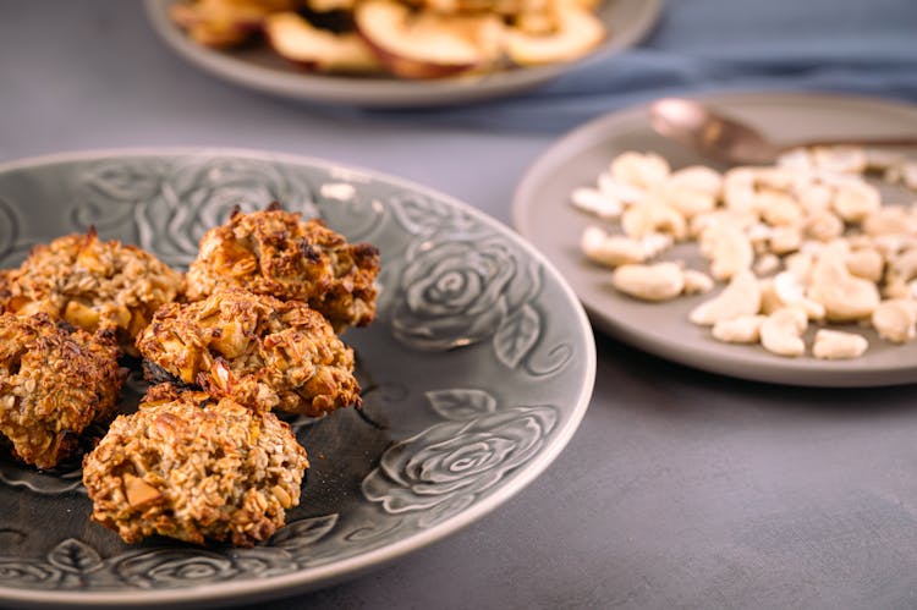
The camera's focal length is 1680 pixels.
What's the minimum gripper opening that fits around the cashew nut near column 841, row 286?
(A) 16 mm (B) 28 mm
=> (A)
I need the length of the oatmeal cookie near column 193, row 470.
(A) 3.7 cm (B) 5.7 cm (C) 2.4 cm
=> (B)
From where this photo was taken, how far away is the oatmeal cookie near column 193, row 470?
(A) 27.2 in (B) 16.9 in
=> (B)
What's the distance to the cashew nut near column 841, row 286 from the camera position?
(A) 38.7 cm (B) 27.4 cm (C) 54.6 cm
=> (C)
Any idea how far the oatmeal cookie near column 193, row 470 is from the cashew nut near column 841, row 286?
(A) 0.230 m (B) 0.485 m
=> (A)
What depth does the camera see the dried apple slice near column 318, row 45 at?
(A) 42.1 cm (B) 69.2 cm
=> (B)
